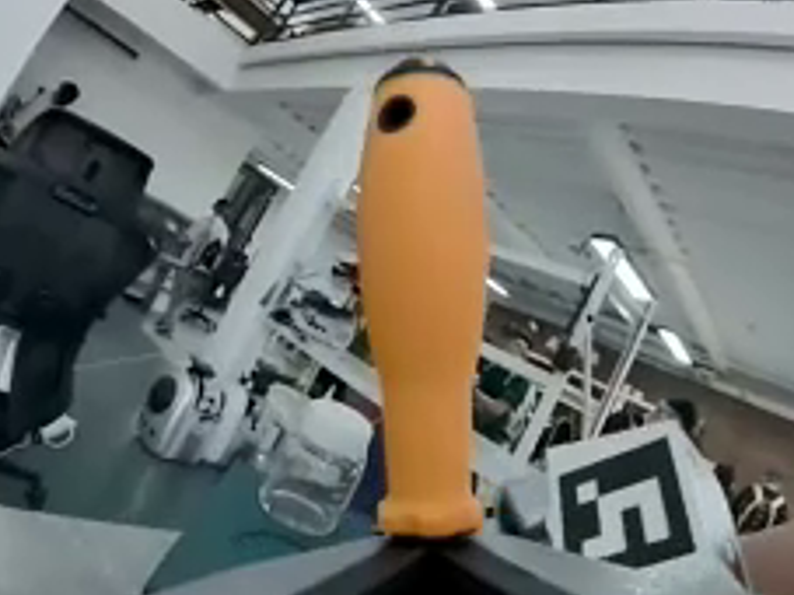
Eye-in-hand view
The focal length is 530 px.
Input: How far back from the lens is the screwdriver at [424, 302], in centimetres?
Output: I'd say 10.7 cm.
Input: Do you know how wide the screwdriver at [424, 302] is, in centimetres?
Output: Just about 2.6 cm.
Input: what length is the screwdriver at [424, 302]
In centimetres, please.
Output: Best guess, 10.4 cm.
